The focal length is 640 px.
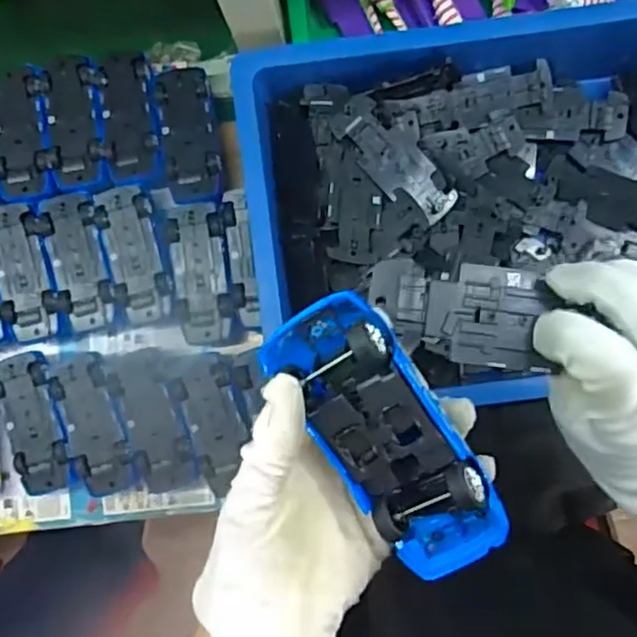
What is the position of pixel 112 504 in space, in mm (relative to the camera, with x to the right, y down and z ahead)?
(-200, 183, 636)

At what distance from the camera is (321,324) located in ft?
0.924

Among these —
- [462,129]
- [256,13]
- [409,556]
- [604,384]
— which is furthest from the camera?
[462,129]

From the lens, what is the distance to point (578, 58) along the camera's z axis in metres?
0.581

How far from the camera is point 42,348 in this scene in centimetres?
63.4

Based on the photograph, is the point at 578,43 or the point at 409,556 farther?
the point at 578,43

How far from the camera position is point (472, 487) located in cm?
26.2

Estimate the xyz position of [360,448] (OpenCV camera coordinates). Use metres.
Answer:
(0.019, 0.056, 0.274)

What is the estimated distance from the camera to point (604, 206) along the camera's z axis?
1.943 ft

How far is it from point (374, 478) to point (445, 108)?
0.409 metres

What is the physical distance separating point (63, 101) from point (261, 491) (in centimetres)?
50.9

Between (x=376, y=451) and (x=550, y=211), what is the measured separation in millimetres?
415

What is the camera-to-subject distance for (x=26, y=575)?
0.872 m

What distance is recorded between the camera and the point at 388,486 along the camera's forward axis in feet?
0.918

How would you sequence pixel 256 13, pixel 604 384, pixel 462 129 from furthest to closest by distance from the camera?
pixel 462 129 > pixel 256 13 > pixel 604 384

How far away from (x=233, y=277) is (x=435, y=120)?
23.5cm

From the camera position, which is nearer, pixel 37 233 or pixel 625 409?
pixel 625 409

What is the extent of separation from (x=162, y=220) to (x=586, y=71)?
0.425 meters

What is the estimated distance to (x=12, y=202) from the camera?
62.2 cm

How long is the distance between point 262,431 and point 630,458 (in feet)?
0.564

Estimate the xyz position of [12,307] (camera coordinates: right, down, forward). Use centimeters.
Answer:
(-28.4, -1.0, 61.7)

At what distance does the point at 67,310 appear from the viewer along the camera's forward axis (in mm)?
614

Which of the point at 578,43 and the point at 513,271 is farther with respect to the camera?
the point at 578,43
